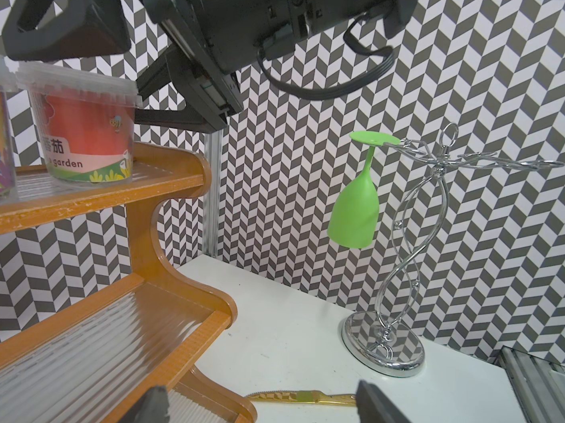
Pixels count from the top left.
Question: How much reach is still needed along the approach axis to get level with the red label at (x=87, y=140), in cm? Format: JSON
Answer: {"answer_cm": 12.0}

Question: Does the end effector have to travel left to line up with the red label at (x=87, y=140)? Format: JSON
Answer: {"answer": true}

